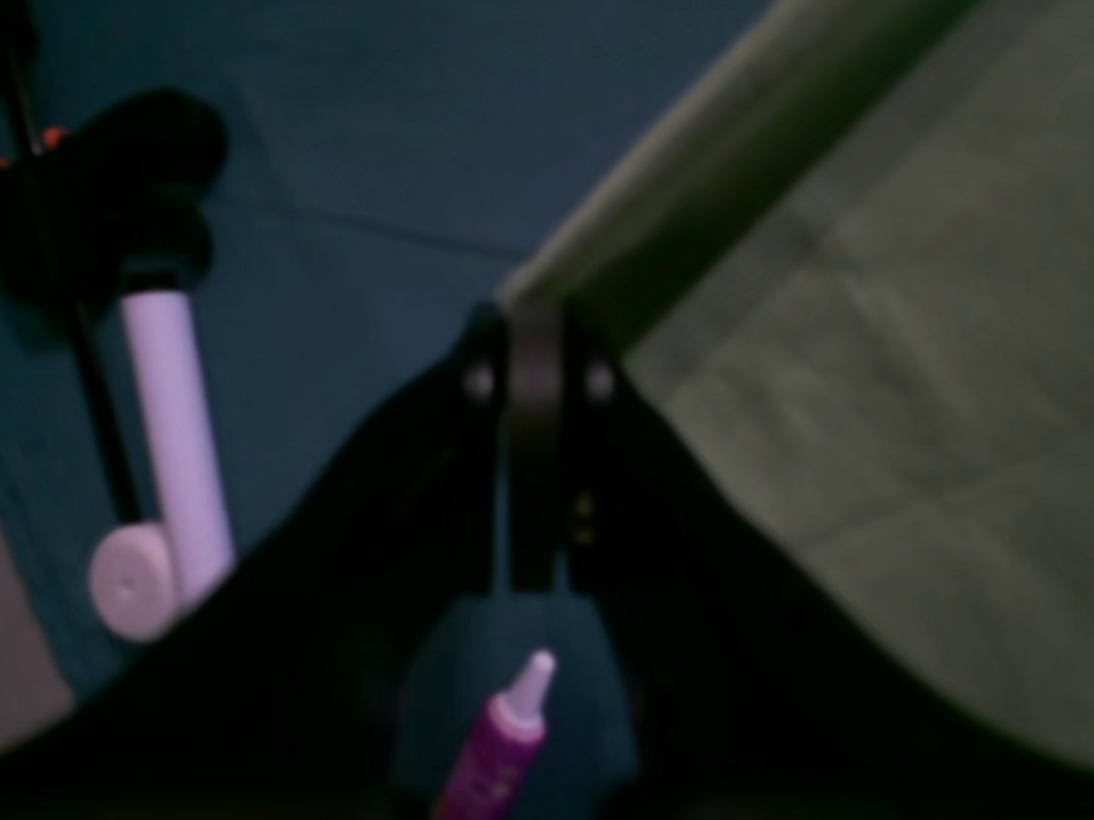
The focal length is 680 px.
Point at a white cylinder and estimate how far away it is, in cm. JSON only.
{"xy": [171, 440], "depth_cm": 18.2}
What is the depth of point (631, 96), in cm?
14.1
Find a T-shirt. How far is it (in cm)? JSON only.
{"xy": [970, 325], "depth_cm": 12.0}
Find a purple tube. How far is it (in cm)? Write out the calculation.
Pixel: (498, 751)
Endpoints: (468, 737), (529, 768)
Apparent span = √((529 − 468)² + (768 − 737)²) = 68 px
Real span ≈ 1.6 cm
Depth = focal length × real span ÷ apparent span = 680 × 1.6 ÷ 68 = 16.0 cm
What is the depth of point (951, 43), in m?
0.12
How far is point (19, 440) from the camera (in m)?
0.24
